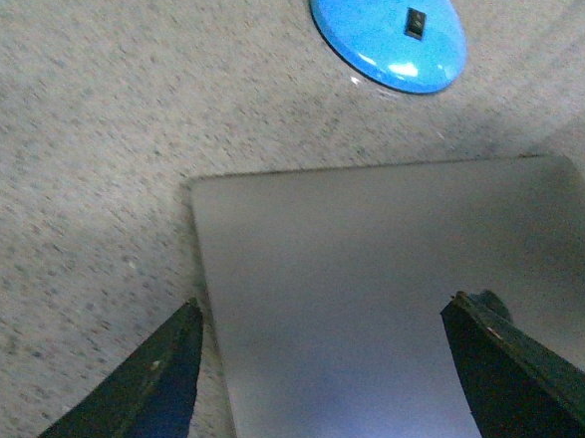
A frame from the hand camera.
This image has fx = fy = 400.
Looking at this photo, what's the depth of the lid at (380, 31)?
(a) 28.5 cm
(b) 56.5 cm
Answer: (a) 28.5 cm
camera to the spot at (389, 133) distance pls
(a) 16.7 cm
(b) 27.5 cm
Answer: (b) 27.5 cm
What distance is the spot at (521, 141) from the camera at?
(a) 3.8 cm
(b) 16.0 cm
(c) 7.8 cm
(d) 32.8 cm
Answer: (d) 32.8 cm
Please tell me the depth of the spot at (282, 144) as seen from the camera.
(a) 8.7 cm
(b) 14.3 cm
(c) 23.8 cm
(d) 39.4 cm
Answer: (c) 23.8 cm
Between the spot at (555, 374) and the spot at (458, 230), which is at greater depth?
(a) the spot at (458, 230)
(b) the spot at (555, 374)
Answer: (a) the spot at (458, 230)
